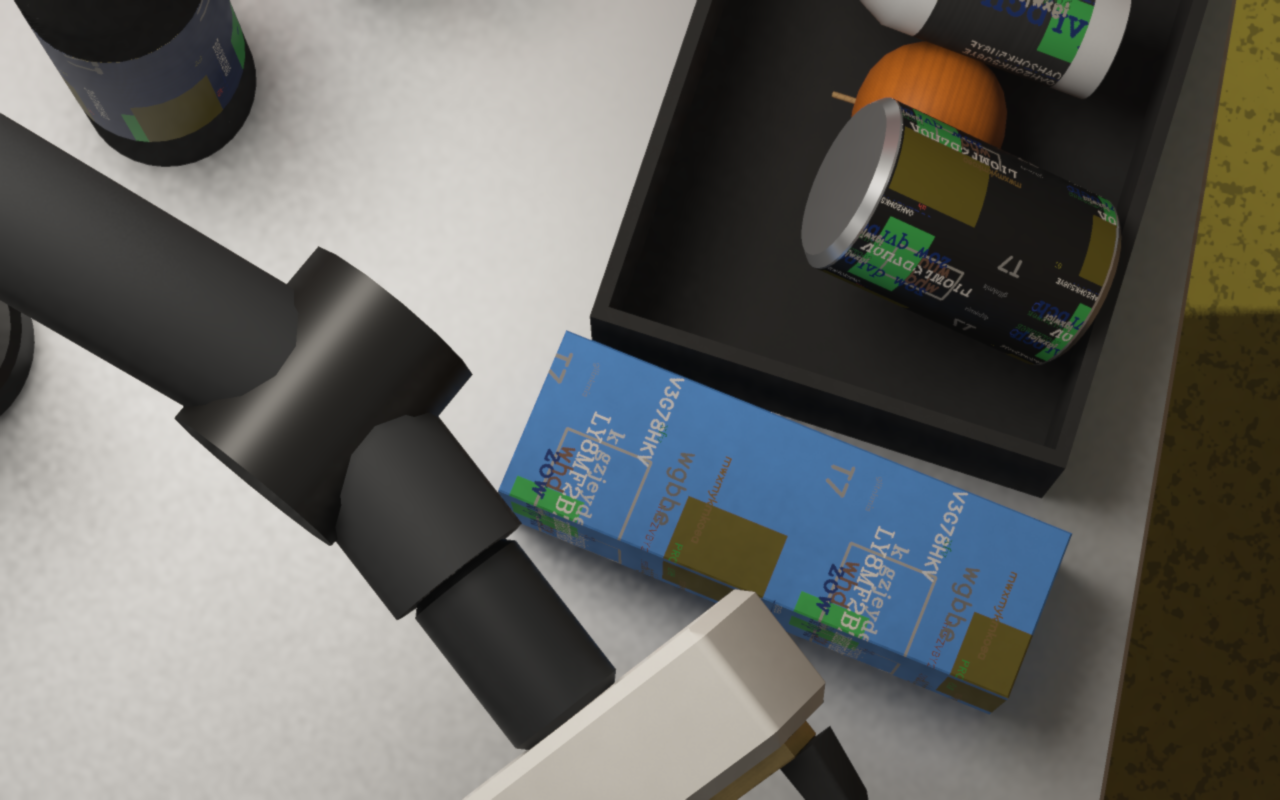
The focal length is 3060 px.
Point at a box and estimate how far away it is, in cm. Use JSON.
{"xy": [783, 522], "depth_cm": 122.2}
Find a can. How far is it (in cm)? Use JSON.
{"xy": [961, 232], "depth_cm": 119.5}
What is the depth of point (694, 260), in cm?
131.1
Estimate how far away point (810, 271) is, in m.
1.310
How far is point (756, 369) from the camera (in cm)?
122.8
